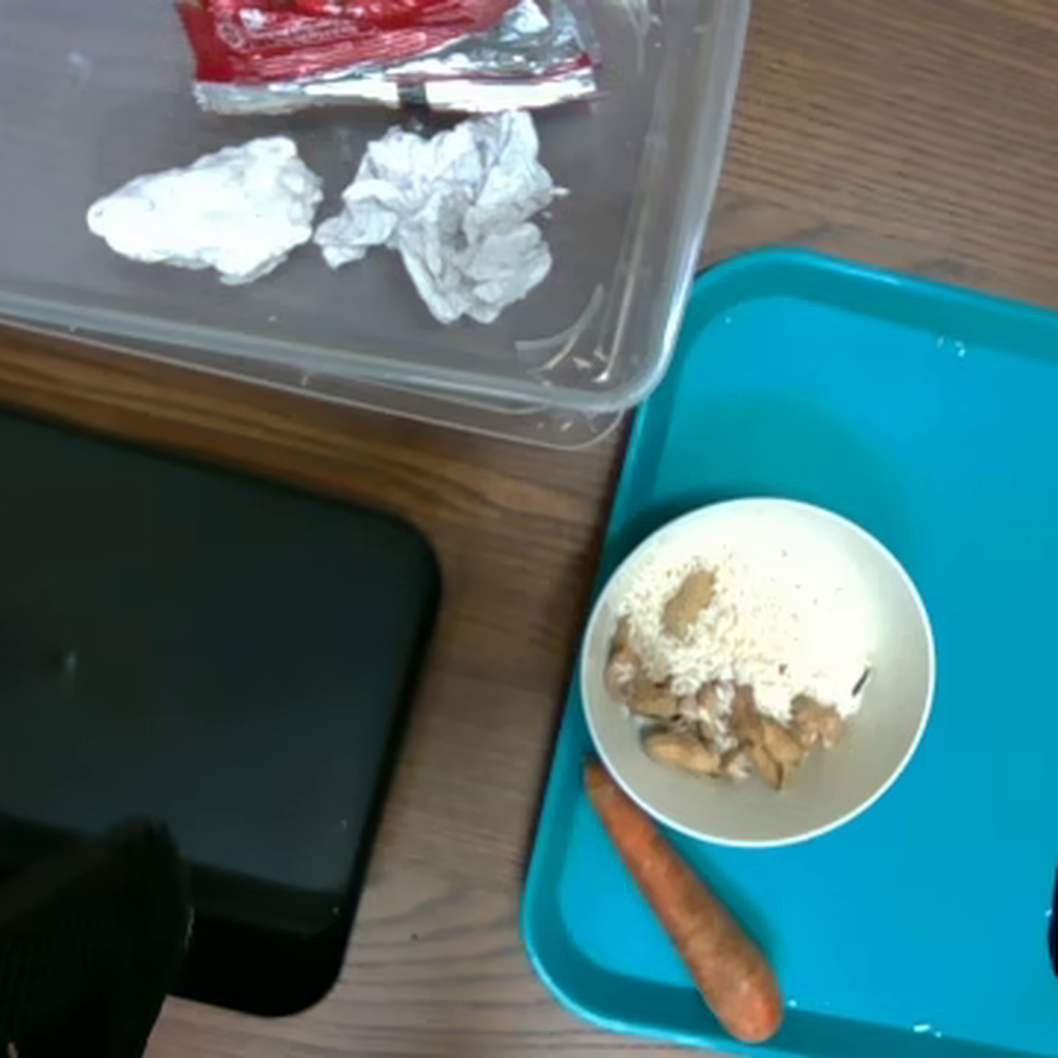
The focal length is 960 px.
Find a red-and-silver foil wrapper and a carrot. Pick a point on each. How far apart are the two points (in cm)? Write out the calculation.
Red-and-silver foil wrapper: pixel (465, 57), depth ≈ 30.3 cm
Carrot: pixel (727, 965), depth ≈ 35.2 cm
Offset across the image ≈ 32.4 cm
Depth offset = 35.2 − 30.3 = 4.9 cm
Straight-line distance = √(offset across the image² + depth offset²) = √(32.4² + 4.9²) = 32.8 cm
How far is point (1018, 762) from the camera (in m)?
0.376
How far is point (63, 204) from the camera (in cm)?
33.7
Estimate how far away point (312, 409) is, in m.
0.351
